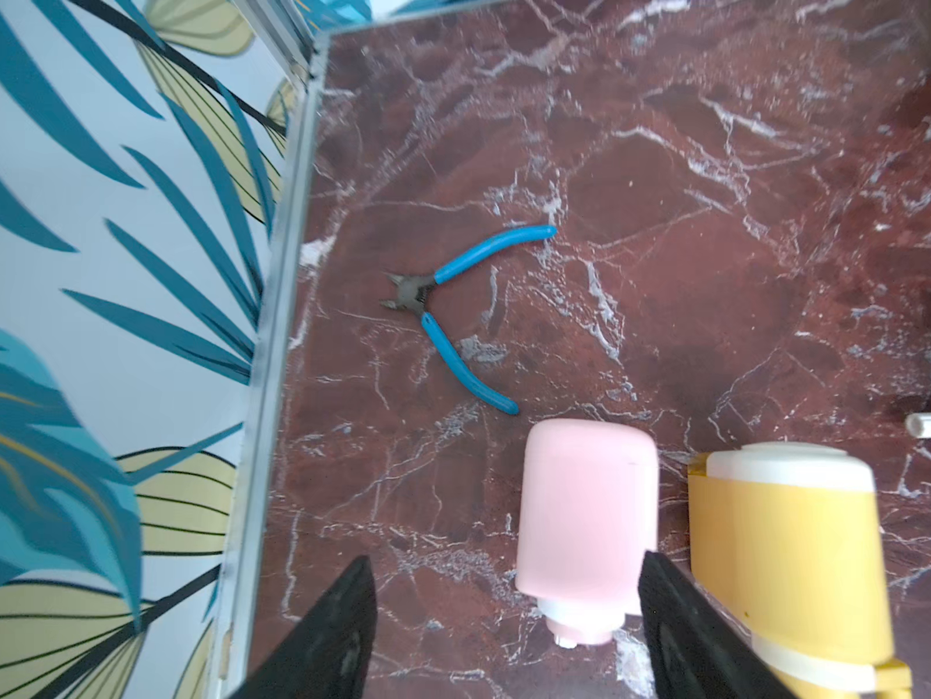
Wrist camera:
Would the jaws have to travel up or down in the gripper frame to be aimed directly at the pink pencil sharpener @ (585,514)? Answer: down
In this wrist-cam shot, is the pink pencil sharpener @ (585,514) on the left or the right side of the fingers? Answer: right
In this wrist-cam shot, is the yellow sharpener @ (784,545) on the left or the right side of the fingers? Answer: right
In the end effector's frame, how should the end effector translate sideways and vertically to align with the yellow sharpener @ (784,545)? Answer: 96 millimetres to the right, then 32 millimetres down
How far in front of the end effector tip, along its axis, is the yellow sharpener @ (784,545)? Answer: 30 millimetres
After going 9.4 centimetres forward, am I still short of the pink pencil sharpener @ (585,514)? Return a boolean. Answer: false
